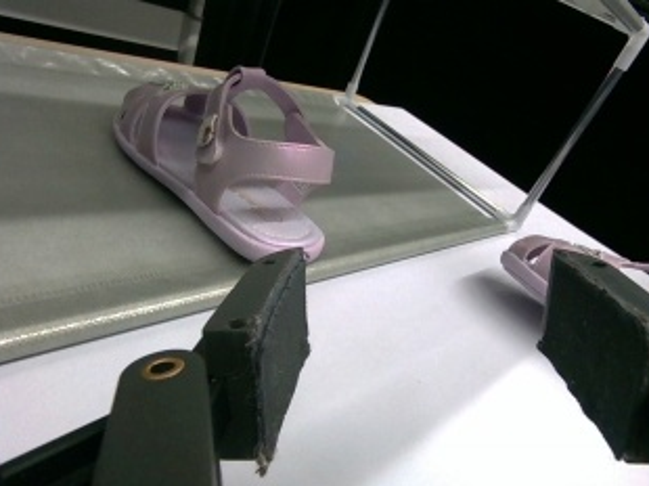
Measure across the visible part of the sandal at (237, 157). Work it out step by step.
True size ~ 8.2 cm
Edge pixels: (193, 208), (290, 98)
Size in the image = sqrt((290 - 193)**2 + (208 - 98)**2) = 147 px
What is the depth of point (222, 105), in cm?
21.8
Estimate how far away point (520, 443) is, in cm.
21.7
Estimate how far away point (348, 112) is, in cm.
51.7
